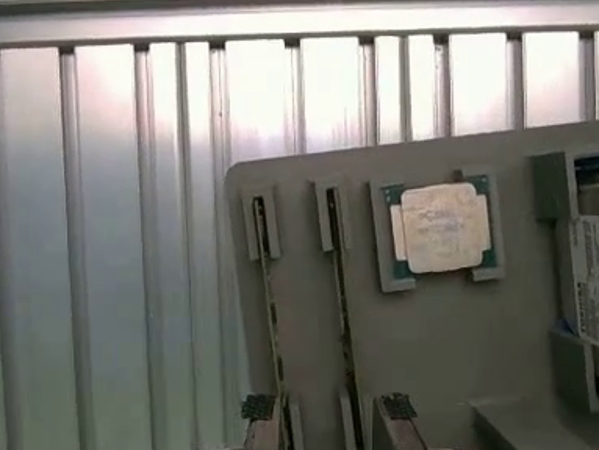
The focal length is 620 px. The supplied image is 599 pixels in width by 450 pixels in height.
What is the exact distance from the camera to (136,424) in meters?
0.33

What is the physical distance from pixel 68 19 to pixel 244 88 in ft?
0.33

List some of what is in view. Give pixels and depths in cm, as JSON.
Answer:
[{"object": "grey tray", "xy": [449, 360], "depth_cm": 32.6}]

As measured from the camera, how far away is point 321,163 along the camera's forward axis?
0.32 m

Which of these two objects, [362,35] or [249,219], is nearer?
[249,219]

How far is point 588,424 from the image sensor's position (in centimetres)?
32.9

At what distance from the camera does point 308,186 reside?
323mm

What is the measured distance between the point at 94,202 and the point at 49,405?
0.373 feet

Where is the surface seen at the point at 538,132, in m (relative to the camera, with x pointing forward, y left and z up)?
(0.327, -0.127, 0.049)

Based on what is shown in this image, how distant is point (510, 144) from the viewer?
32.6 centimetres

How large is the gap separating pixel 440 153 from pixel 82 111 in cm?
19.2

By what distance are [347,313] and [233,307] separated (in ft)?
0.21

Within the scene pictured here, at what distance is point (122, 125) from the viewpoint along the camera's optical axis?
1.077 feet

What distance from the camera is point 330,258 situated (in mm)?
323

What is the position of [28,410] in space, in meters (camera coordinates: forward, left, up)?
(0.331, 0.147, -0.101)

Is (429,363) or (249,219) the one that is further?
(429,363)

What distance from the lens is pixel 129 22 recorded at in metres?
0.33
